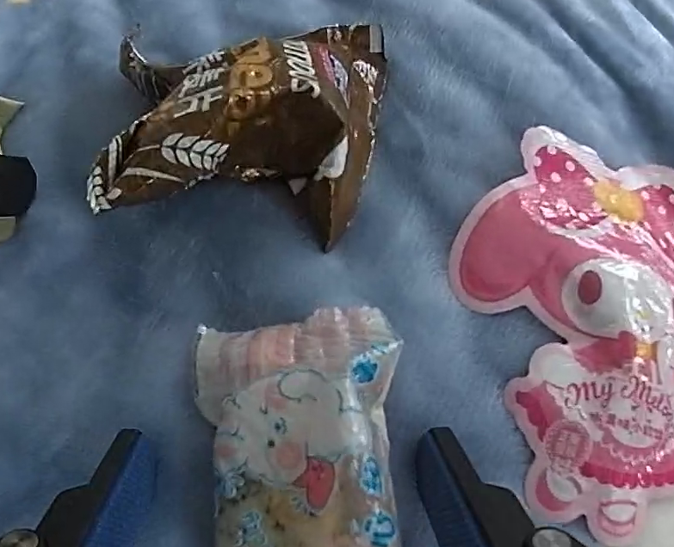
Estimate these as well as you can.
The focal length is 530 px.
the point at 534,531 or the point at 336,426 farther away ... The point at 336,426
camera depth of the point at 70,415 ... 11.5 cm
Euclidean the point at 3,335–the point at 336,426 ... 9.4 cm
the point at 334,327 depth estimate ... 12.1 cm
the point at 3,335 or the point at 449,460 farther away ... The point at 3,335
